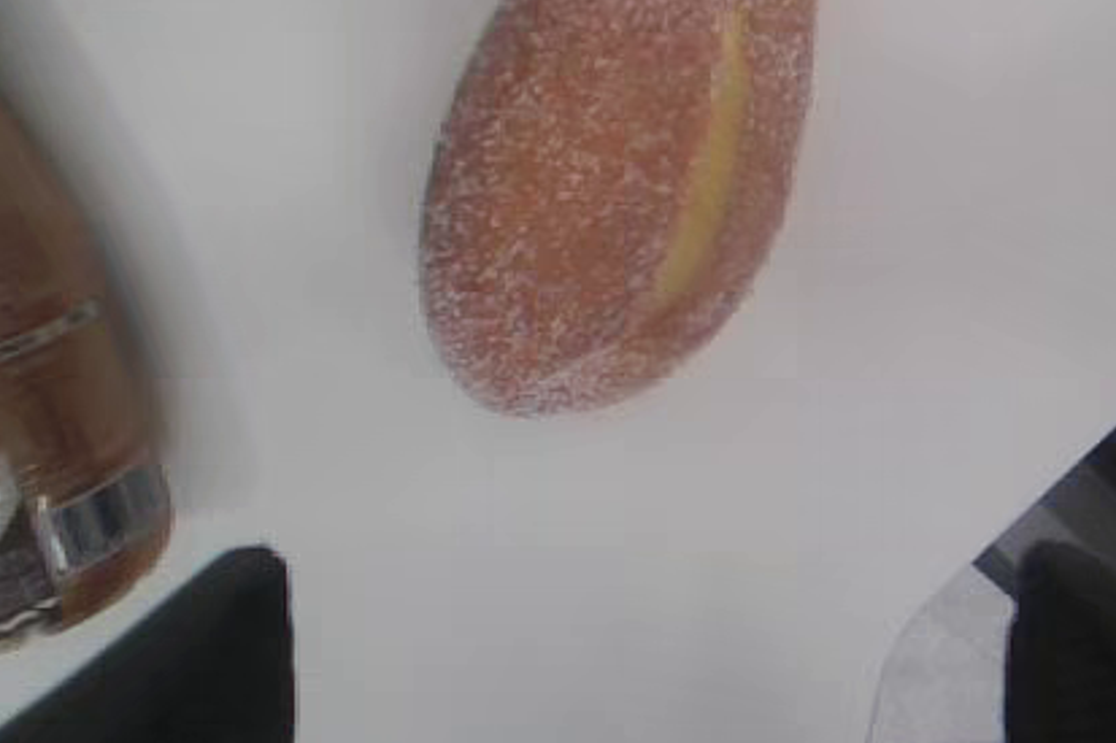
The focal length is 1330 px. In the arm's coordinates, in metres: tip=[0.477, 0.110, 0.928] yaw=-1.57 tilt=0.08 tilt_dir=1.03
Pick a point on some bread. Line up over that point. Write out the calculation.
Bread: pixel (614, 158)
Where the gripper would land: (687, 267)
Gap right in the image: about -0.011 m
Gap up in the image: about 0.020 m
Image right, in the arm's axes = (cos(yaw), sin(yaw)) = (cos(-1.57), sin(-1.57)) = (0.001, -1.000)
Image up, in the arm's axes = (-sin(yaw), cos(yaw)) = (1.000, 0.001)
Move = gap right * image right + gap up * image up = -0.011 * (0.001, -1.000) + 0.020 * (1.000, 0.001) = (0.020, 0.011) m
New position = tip + move = (0.477, 0.110) + (0.020, 0.011) = (0.497, 0.121) m
Length of the move = sqrt(0.020^2 + 0.011^2) = 0.023 m
Lined up to begin with (within 0.02 m)? 0.023 >= 0.02, so no
